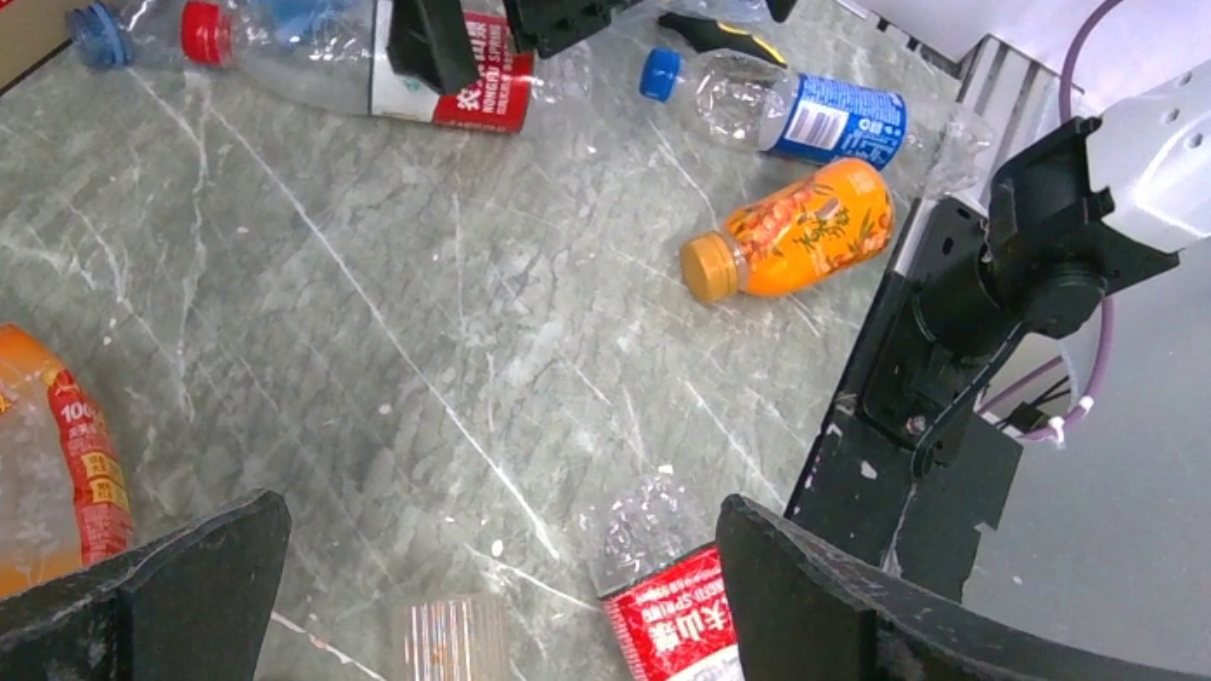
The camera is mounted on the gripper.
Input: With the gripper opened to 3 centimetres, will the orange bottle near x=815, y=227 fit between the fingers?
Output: No.
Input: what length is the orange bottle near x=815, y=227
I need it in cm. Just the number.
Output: 12.4
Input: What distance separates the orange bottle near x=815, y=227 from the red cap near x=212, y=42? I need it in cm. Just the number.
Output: 35.8
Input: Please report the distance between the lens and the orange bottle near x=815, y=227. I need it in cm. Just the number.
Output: 42.3
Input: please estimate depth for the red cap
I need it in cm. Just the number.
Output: 42.1
